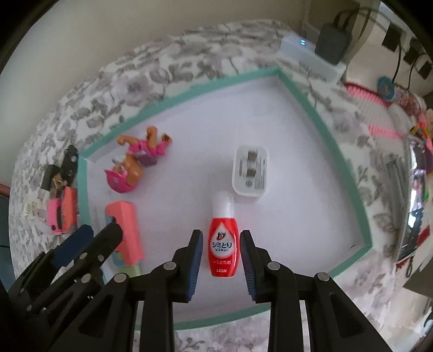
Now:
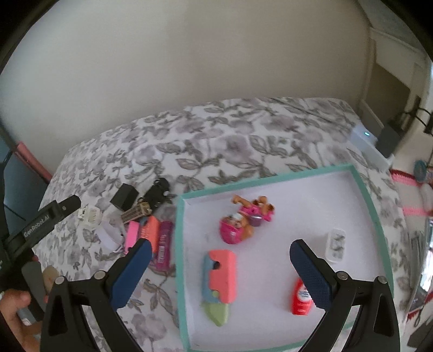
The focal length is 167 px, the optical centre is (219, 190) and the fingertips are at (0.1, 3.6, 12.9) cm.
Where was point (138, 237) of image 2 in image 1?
[59, 212]
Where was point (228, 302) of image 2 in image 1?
[133, 262]
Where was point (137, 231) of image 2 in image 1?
[55, 206]
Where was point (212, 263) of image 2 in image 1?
[111, 220]
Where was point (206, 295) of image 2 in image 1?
[114, 260]
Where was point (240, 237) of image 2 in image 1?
[125, 182]
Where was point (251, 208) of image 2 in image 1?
[138, 144]
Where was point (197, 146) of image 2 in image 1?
[102, 101]
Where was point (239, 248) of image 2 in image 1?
[137, 195]
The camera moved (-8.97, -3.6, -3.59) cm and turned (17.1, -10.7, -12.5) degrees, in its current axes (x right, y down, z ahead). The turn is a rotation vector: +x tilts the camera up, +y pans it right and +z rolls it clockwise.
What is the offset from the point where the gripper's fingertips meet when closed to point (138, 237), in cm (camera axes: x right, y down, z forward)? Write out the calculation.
Match in image 1: (59, 212)
Lens distortion: too large to triangulate
Estimated depth ≈ 23.6 cm
Right of the camera ≈ -12.9 cm
Down from the camera ≈ 7.5 cm
From the fingertips = (right, down, depth) − fingertips = (-12.9, 7.5, 23.6) − (0.1, 3.6, 12.9) = (-13.0, 3.9, 10.7) cm
Would closing now pinch that exact spot? no
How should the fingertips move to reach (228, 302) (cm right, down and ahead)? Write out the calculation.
Match in image 1: (133, 262)
Lens distortion: too large to triangulate
Estimated depth ≈ 16.4 cm
Right of the camera ≈ 1.0 cm
Down from the camera ≈ 13.0 cm
From the fingertips = (right, down, depth) − fingertips = (1.0, 13.0, 16.4) − (0.1, 3.6, 12.9) = (0.9, 9.4, 3.5) cm
Would closing now pinch that exact spot? no
